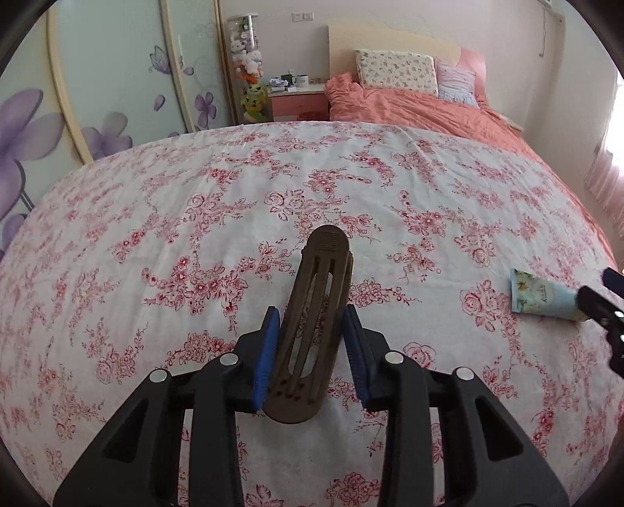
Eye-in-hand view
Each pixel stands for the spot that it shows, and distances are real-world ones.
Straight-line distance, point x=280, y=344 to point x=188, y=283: 8.2 centimeters.
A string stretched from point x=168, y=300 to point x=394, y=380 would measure 14.2 centimeters.
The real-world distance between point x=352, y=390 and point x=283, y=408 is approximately 3.5 centimeters.
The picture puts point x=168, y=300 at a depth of 13.9 centimeters.
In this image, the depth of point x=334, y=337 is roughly 11.0 centimeters.
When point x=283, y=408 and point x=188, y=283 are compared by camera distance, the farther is point x=188, y=283.
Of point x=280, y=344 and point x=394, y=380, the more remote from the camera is point x=280, y=344.
